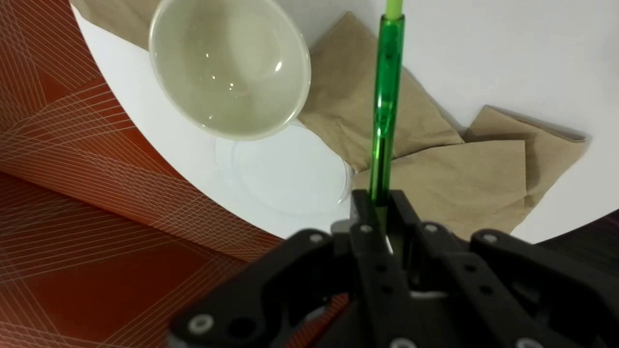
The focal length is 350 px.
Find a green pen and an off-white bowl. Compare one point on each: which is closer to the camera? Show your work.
Green pen: pixel (392, 21), depth ≈ 12.9 cm
Off-white bowl: pixel (228, 47), depth ≈ 31.8 cm
Comparison: 12.9 < 31.8
Answer: green pen
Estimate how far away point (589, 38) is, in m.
0.276
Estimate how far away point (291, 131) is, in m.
0.369
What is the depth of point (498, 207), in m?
0.369
